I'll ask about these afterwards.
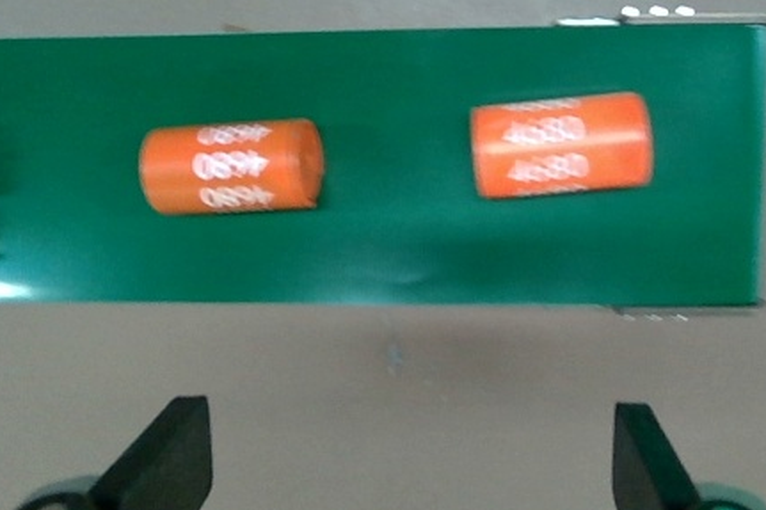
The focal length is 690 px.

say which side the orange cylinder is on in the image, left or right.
Right.

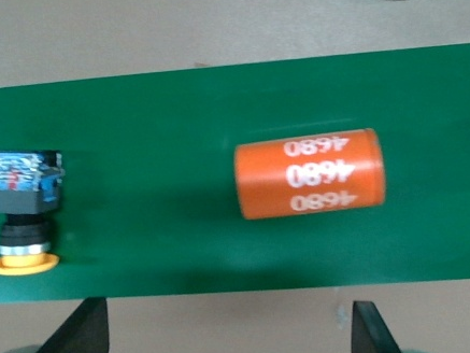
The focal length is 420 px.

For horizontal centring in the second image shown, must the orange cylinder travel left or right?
Left.

